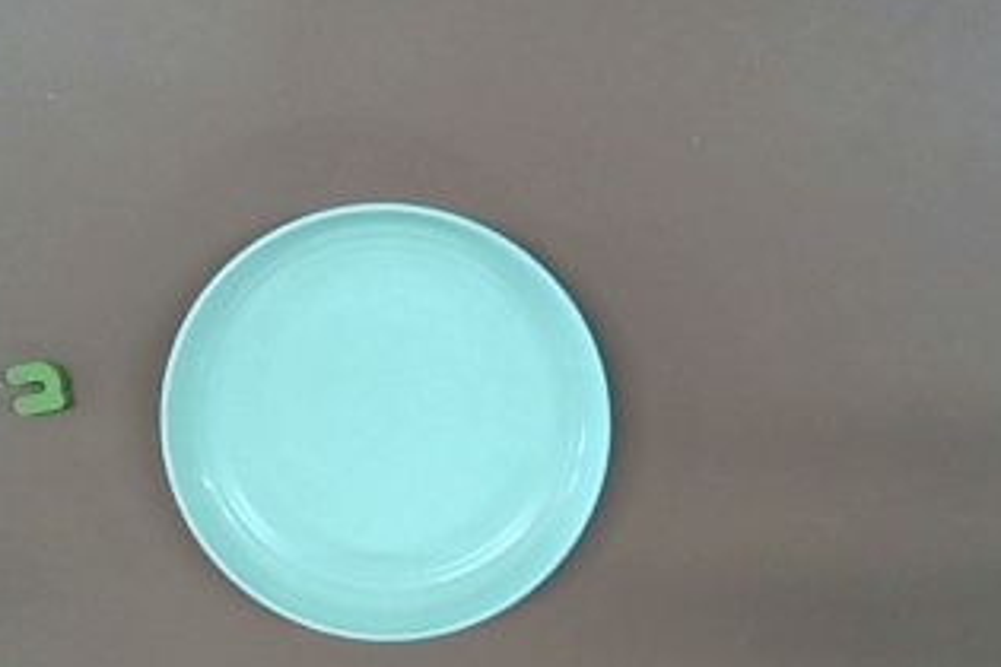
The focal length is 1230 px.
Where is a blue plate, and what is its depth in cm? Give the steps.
Position in the image: (382, 392)
Opposite edges: (163, 422), (608, 422)
Size in the image = 608 - 163 = 445 px
Real size: about 19.7 cm
Distance = focal length * real size / size in the image = 1230 * 19.7 / 445 = 54.5 cm
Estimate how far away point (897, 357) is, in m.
0.555
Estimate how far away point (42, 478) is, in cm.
57.8
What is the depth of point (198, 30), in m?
0.533
